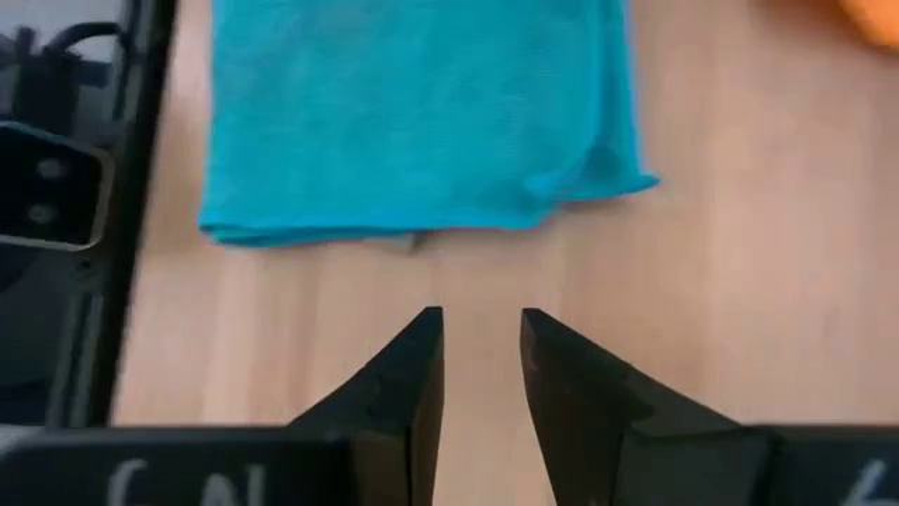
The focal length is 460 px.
Query: how to center the jaws on the turquoise towel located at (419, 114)? left or right, up or down, how much
Use cm. Round it.
Result: 2 cm left, 4 cm up.
Query: Tell me how much farther the gripper must advance to line up with the turquoise towel. Use cm. Round it.
Result: Around 8 cm.
